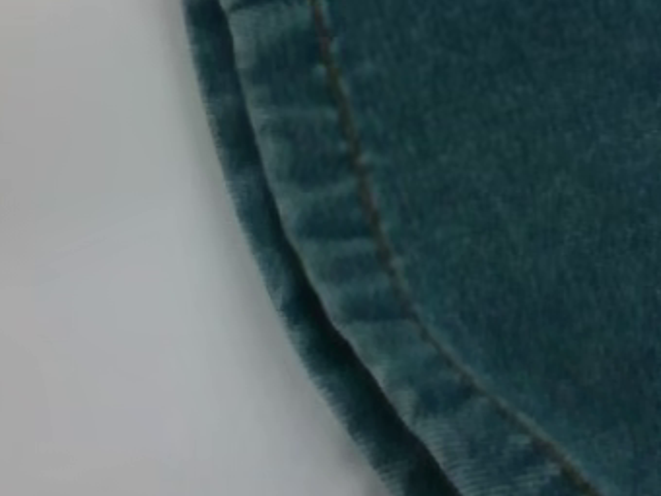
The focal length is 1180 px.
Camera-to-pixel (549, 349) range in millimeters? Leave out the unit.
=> 208
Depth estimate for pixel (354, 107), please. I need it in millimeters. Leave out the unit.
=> 213
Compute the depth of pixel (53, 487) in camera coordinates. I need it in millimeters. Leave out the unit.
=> 226
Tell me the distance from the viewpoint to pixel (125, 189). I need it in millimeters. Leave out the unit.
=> 223
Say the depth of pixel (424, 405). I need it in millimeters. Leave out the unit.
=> 213
